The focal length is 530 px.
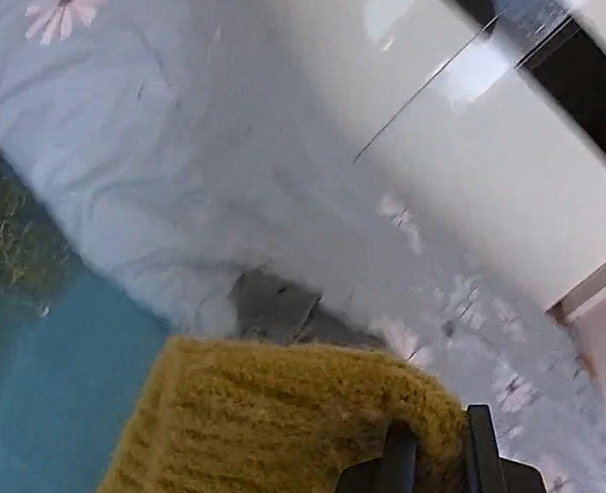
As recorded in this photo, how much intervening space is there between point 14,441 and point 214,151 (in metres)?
0.544

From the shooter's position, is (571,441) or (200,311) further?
(571,441)

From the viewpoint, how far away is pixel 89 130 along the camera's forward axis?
75.1cm

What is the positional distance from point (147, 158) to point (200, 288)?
0.214m

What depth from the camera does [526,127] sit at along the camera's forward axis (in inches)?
62.01

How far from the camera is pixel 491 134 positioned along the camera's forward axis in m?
1.614

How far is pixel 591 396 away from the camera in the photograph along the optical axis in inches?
56.52

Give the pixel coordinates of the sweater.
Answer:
(216,474)

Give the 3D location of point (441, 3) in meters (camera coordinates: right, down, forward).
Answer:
(0.401, -0.769, 1.490)

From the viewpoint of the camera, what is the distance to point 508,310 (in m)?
1.488

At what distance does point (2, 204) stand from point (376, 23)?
4.161 feet

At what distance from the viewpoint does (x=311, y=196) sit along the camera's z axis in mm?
1091

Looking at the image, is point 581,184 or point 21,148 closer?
point 21,148

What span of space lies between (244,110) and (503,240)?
116.7 centimetres

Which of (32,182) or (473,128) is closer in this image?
(32,182)

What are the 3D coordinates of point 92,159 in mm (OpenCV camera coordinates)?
(-328, -131, 756)

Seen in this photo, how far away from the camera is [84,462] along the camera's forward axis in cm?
54.8

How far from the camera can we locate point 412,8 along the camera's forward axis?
1.517 meters
